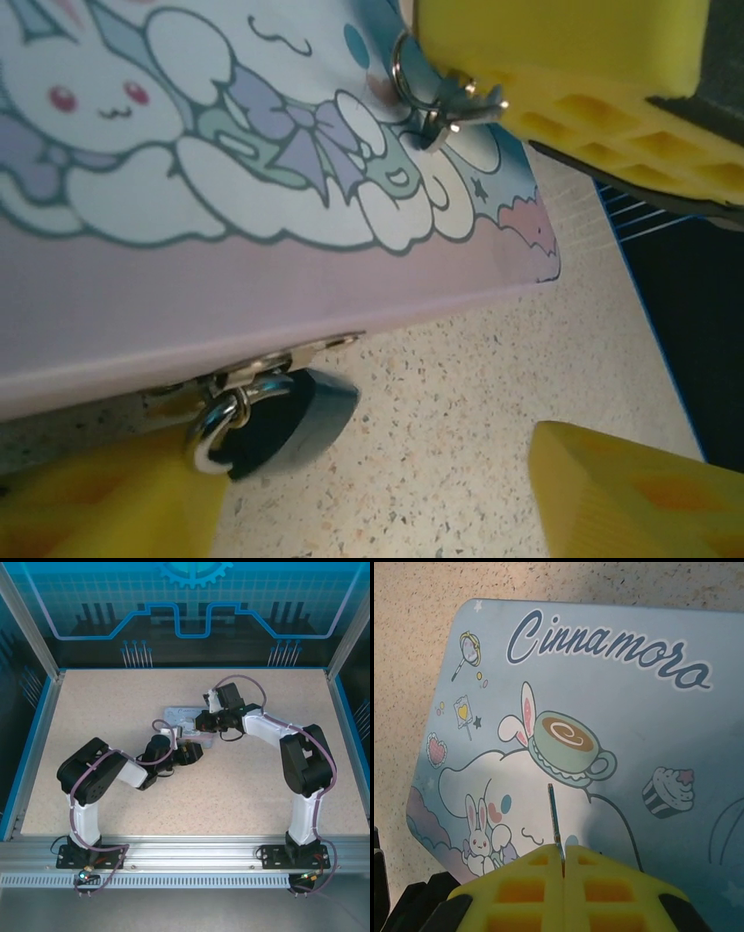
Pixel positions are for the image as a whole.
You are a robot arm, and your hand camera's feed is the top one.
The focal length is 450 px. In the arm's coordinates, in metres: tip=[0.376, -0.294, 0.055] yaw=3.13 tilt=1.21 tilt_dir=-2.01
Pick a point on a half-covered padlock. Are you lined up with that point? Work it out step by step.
Half-covered padlock: at (289, 413)
Spot straight below the gripper: (258, 465)
Offset right in the picture ~ -0.015 m (as if seen from straight overhead; perspective puts the point's pixel right of the landing spot)
Offset up in the picture ~ 0.005 m
Picture right, in the arm's axes = (cos(yaw), sin(yaw)) = (cos(3.13), sin(3.13)) = (-1.000, 0.012)
Picture up, in the arm's axes = (-sin(yaw), cos(yaw)) = (-0.012, -1.000)
Move = offset right * picture right + offset up * picture up = -0.015 * (-1.000, 0.012) + 0.005 * (-0.012, -1.000) = (0.015, -0.005) m
Target = tip + move = (0.376, -0.294) + (0.015, -0.005) = (0.391, -0.299) m
Distance to move = sqrt(0.015**2 + (-0.005)**2) = 0.016 m
Lined up (within 0.02 m)? 0.016 < 0.02, so yes
